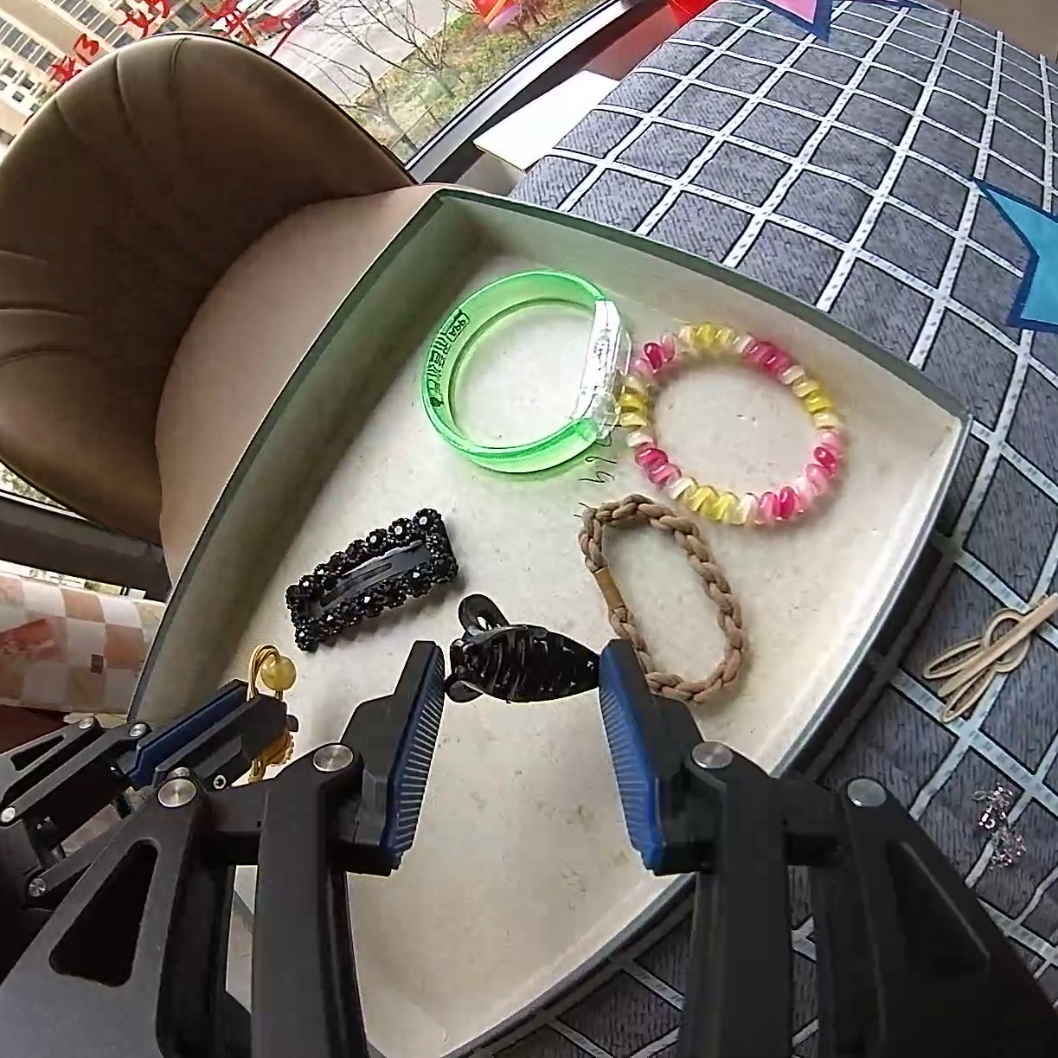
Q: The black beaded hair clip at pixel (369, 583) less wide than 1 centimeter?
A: No.
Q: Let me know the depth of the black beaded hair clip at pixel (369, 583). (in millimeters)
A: I'd estimate 183 millimeters.
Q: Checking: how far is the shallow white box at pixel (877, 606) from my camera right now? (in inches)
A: Its depth is about 4.4 inches.
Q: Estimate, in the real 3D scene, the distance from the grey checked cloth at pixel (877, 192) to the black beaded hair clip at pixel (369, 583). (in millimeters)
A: About 261 millimeters.
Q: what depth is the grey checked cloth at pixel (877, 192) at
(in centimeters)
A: Maybe 15.3 centimeters.
